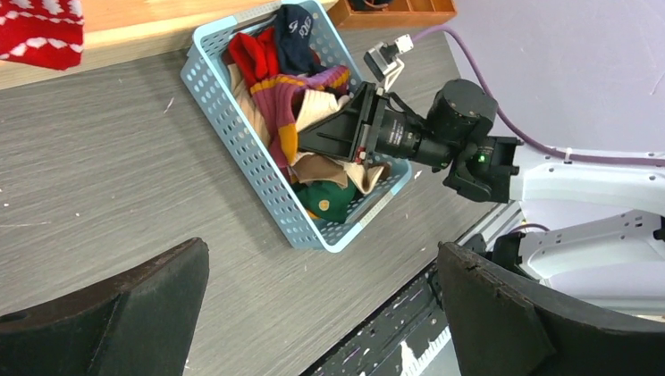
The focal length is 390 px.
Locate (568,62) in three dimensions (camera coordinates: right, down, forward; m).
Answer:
(0.464, -0.245, 0.763)

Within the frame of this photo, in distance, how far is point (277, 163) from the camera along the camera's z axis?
1.518ft

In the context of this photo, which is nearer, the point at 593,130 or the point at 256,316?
the point at 256,316

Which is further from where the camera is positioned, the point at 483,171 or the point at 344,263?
the point at 344,263

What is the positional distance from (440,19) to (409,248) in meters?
0.50

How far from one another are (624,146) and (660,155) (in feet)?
1.32

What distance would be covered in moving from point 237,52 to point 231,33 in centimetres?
2.4

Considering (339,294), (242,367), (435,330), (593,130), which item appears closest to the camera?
(242,367)

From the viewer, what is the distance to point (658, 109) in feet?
2.29

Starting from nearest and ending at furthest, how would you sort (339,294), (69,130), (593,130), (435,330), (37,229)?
1. (37,229)
2. (69,130)
3. (339,294)
4. (435,330)
5. (593,130)

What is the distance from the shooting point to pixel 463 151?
1.521 ft

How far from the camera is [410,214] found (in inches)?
27.16

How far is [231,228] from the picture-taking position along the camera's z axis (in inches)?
18.66

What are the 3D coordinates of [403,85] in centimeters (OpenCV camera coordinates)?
(13.8, -19.9, 75.7)

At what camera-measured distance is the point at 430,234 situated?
2.347ft

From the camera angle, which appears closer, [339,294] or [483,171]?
[483,171]

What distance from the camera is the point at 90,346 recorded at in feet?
0.24

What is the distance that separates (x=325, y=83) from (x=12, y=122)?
33.3 centimetres

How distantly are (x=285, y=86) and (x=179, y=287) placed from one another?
0.36 m

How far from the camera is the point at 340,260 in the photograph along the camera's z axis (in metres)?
0.57

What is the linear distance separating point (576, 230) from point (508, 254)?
0.12 m

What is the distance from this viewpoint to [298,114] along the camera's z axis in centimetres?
46.5

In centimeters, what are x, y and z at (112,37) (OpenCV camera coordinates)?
(-21.8, -14.9, 38.0)
